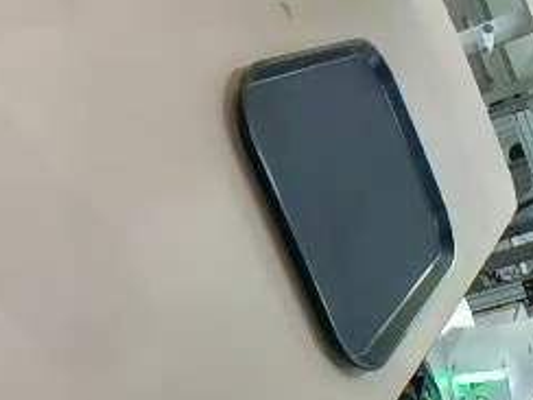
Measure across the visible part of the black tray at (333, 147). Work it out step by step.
Actual size ≈ 26.4 cm
Edge pixels: (295, 55), (409, 327)
Size in pixels = √((409 − 295)² + (327 − 55)²) = 295 px
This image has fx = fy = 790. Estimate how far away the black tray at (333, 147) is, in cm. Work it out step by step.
Distance from the camera = focal length × actual size / size in pixels = 790 × 26.4 / 295 = 70.7 cm
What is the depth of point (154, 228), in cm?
46.5
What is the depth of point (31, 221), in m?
0.385
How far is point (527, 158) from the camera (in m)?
2.587
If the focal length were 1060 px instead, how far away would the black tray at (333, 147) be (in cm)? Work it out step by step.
Distance from the camera = focal length × actual size / size in pixels = 1060 × 26.4 / 295 = 94.9 cm
